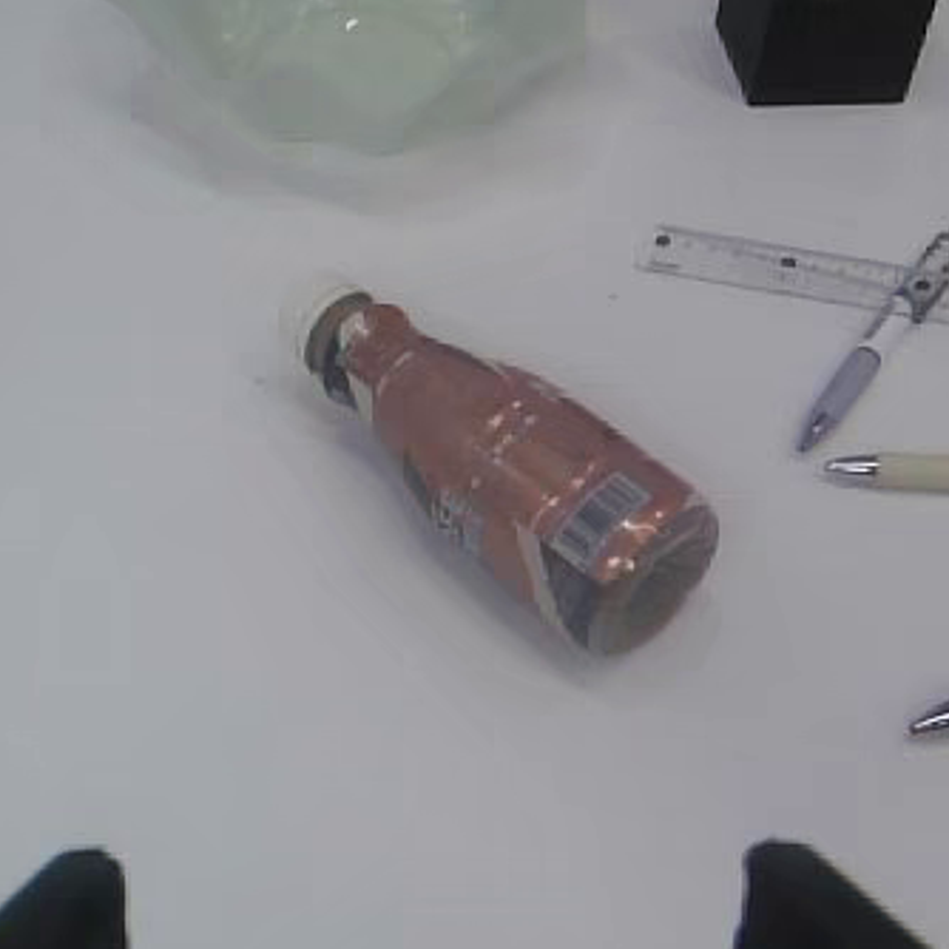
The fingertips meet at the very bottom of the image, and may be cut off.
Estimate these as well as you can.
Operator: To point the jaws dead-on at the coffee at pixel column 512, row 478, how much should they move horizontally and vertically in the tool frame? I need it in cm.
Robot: Right 2.7 cm, down 4.7 cm
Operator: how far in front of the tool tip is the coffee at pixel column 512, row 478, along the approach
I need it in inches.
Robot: 11.5 in
